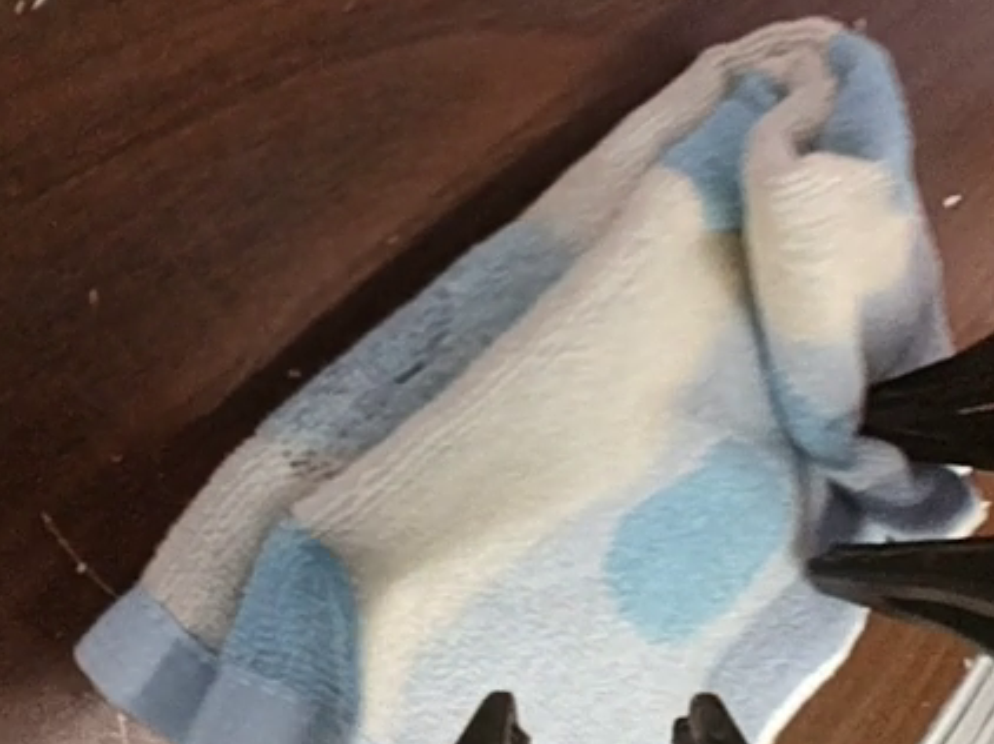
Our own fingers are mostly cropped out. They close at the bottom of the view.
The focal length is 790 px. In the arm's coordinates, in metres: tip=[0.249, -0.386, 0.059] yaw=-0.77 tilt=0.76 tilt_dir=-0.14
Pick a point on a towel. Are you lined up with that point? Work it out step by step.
Towel: at (557, 493)
Going straight down, the gripper lands at: (463, 634)
Offset right in the image ≈ 0.017 m
Offset up in the image ≈ 0.024 m
Image right, in the arm's axes = (cos(yaw), sin(yaw)) = (cos(-0.77), sin(-0.77)) = (0.718, -0.696)
Image up, in the arm's axes = (-sin(yaw), cos(yaw)) = (0.696, 0.718)
Move = offset right × image right + offset up × image up = 0.017 × (0.718, -0.696) + 0.024 × (0.696, 0.718) = (0.029, 0.005) m
Target = tip + move = (0.249, -0.386) + (0.029, 0.005) = (0.278, -0.381) m
Length of the move = √(0.029² + 0.005²) = 0.029 m
Lined up (within 0.02 m)? 0.029 ≥ 0.02, so no
